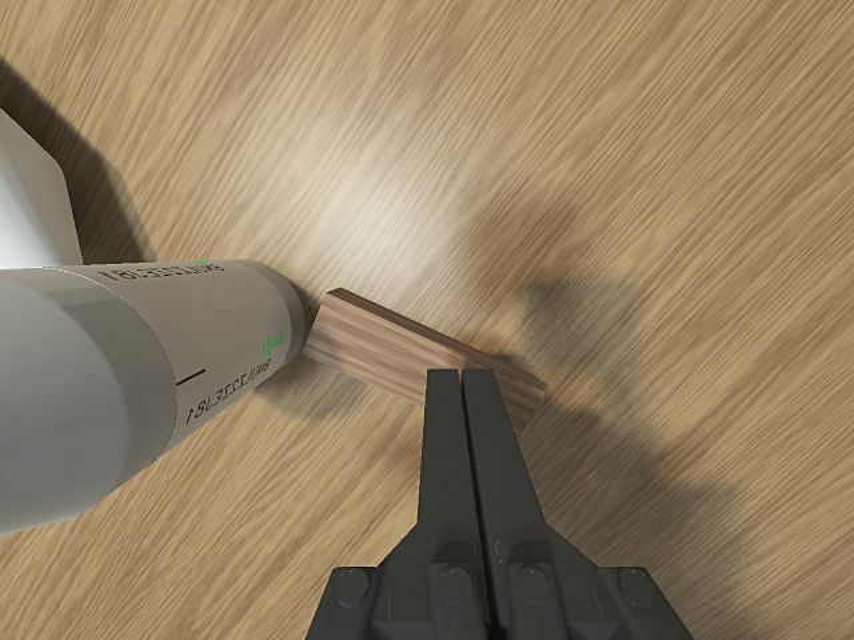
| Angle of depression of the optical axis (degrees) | 78 |
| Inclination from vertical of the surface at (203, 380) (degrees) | 0 |
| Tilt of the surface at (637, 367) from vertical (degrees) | 90 |
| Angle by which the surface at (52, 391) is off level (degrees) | 60 |
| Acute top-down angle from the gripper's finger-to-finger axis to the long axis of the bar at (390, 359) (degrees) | 24 |
